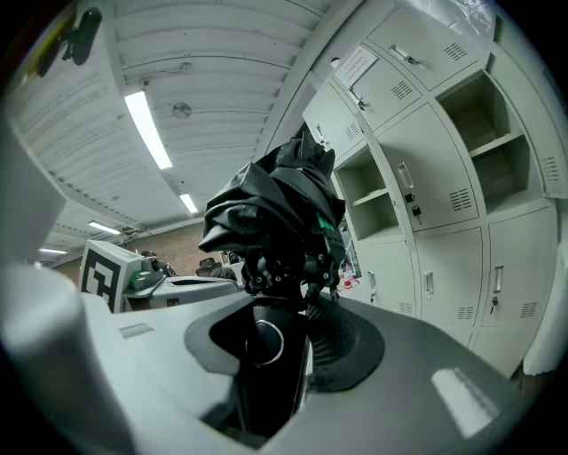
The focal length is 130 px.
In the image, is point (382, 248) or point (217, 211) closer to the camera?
point (217, 211)

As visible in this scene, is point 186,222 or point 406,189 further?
point 186,222

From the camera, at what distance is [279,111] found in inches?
59.56

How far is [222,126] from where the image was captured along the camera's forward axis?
1.58 metres

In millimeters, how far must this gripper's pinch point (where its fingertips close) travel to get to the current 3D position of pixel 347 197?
702

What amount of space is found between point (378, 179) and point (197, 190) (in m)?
3.50

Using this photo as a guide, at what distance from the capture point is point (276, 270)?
0.09 meters

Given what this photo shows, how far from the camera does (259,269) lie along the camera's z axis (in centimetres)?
9.4

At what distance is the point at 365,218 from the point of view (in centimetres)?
72.4

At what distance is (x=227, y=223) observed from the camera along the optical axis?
8.1 cm

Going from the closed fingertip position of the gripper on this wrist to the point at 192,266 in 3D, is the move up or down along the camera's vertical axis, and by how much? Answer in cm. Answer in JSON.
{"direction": "down", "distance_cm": 107.3}

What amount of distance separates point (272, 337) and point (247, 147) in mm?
2733

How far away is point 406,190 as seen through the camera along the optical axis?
387mm

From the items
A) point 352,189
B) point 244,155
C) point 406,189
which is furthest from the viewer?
point 244,155

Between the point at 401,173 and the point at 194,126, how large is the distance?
224.3cm

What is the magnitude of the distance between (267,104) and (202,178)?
196.6 centimetres

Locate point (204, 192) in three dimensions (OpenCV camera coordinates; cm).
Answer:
(-206.9, -85.8, 306.9)

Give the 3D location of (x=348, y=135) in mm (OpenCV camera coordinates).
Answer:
(301, -434, 537)

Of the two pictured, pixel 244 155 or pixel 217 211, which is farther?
pixel 244 155

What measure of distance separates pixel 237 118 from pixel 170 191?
75.46 inches

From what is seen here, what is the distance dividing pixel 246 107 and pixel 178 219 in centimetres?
329.3

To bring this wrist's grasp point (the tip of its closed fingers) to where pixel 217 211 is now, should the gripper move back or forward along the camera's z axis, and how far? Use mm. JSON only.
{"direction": "back", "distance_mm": 21}

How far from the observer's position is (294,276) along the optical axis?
9.3 centimetres

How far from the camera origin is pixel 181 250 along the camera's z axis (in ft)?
10.45

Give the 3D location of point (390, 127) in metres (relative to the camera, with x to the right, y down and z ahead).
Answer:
(0.402, -0.379, 0.367)

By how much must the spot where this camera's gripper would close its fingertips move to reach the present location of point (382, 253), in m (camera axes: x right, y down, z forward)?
(0.460, 0.076, 0.432)

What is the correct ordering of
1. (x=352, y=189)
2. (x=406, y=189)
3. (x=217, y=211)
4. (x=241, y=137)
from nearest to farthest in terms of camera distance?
(x=217, y=211) → (x=406, y=189) → (x=352, y=189) → (x=241, y=137)
